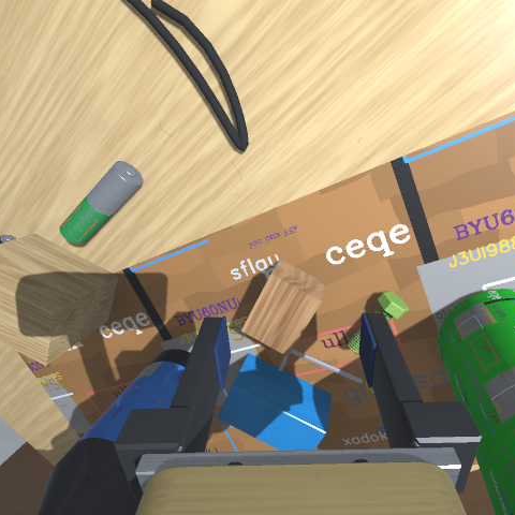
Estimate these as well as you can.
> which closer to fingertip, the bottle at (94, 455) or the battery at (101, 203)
the bottle
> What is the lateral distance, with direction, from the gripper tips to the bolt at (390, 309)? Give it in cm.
right by 5.5cm
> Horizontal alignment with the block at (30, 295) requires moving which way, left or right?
left
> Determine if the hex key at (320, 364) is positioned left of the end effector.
no
